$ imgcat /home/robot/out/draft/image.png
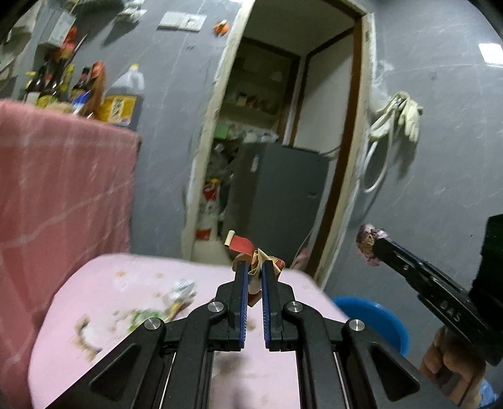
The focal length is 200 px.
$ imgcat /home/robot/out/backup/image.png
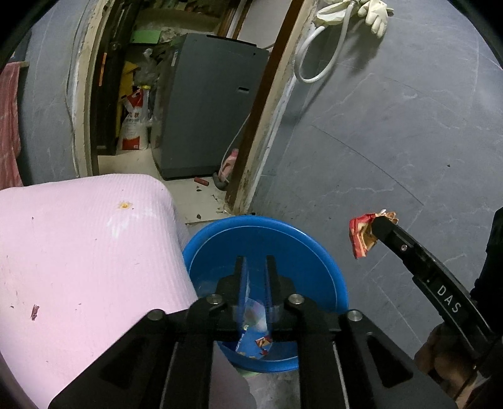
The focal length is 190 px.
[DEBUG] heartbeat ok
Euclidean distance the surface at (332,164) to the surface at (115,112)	139 cm
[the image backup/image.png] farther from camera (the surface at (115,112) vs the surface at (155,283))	the surface at (115,112)
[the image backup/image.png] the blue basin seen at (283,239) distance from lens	37 cm
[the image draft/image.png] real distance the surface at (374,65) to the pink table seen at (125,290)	135 cm
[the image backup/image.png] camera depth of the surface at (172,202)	24 cm
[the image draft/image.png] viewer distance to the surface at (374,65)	77 cm
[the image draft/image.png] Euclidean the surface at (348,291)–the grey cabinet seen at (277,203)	66 cm
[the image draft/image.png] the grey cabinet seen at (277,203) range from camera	122 cm
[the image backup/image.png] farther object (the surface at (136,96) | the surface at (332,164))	the surface at (136,96)
